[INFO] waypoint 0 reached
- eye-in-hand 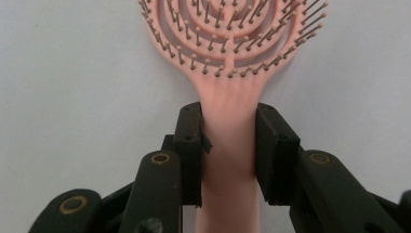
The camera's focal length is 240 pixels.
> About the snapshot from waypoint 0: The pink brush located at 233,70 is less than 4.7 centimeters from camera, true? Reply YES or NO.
NO.
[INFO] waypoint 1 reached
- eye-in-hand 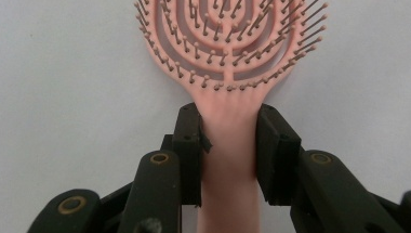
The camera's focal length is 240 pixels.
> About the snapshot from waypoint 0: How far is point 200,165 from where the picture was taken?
The camera is 7.7 centimeters from point 200,165.
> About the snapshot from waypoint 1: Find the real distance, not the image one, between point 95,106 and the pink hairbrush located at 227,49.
roughly 7.0 centimeters
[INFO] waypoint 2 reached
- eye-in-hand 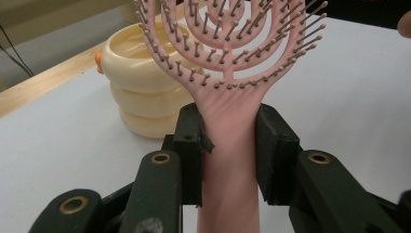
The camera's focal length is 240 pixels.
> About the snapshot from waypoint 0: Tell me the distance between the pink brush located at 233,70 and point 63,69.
Just about 8.4 centimeters.
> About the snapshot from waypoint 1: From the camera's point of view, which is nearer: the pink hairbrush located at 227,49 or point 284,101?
The pink hairbrush located at 227,49 is nearer the lens.
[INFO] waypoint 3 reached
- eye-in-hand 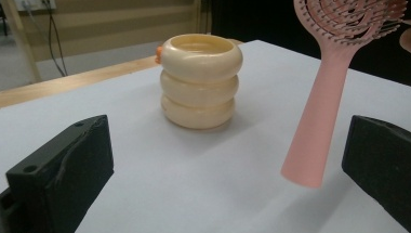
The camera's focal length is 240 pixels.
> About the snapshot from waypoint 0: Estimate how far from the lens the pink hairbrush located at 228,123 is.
That's 8.9 centimeters.
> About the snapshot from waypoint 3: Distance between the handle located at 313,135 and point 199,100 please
They're about 14.0 centimeters apart.
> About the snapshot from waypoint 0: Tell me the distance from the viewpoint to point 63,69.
11.3 centimeters from the camera.
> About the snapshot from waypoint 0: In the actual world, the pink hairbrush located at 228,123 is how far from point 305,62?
I get 5.6 centimeters.
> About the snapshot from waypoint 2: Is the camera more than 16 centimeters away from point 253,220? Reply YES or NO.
NO.
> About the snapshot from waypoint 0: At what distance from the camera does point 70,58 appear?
It's 11.3 centimeters away.
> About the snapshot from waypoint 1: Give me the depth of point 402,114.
Roughly 11.4 centimeters.
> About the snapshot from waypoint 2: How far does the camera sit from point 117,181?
I'd estimate 23.3 centimeters.
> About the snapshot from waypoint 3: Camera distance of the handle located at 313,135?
Depth: 17.7 centimeters.
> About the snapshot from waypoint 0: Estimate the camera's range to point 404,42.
It's roughly 11.6 centimeters from the lens.
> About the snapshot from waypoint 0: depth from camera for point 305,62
Around 11.5 centimeters.
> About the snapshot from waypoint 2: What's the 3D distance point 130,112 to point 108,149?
approx 5.4 centimeters
